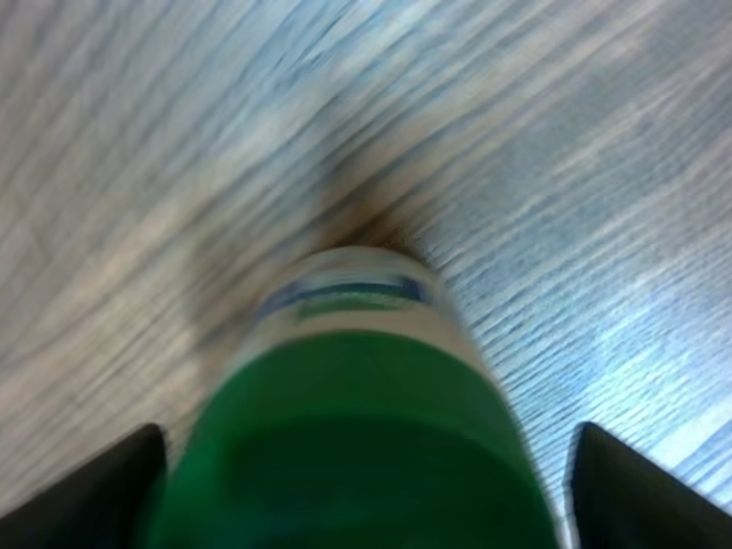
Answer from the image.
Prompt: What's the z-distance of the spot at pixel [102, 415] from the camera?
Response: approximately 16.9 centimetres

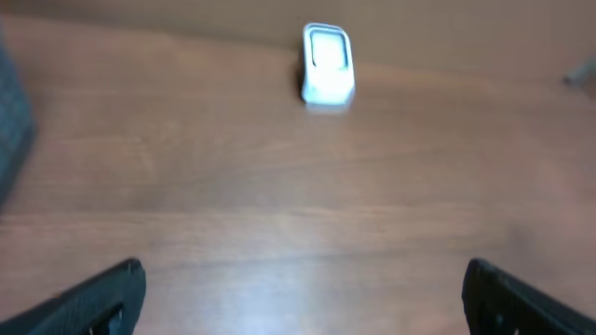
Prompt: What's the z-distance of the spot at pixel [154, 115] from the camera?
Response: approximately 47.8 centimetres

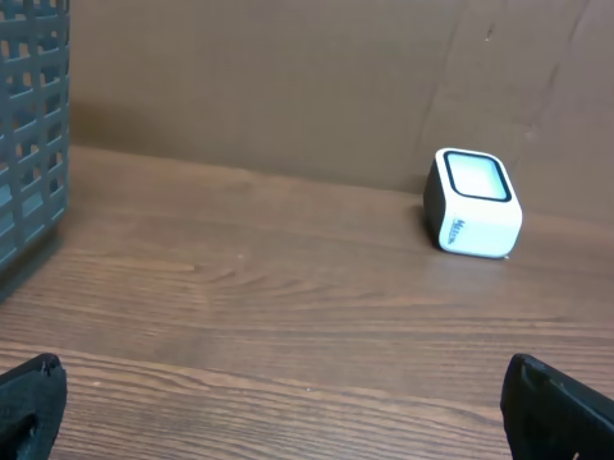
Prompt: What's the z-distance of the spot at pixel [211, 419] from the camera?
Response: approximately 26.4 centimetres

